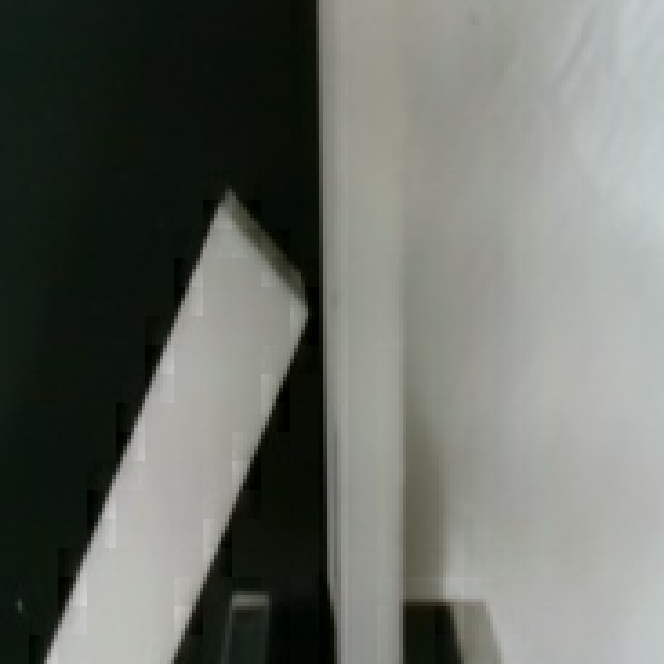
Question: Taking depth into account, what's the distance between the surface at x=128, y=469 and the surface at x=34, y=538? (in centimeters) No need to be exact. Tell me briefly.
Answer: It comes to 4 cm.

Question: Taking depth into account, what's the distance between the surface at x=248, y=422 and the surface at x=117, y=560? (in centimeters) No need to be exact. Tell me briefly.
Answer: It comes to 3 cm.

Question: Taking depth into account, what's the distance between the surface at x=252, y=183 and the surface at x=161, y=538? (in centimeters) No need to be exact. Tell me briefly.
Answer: It comes to 5 cm.

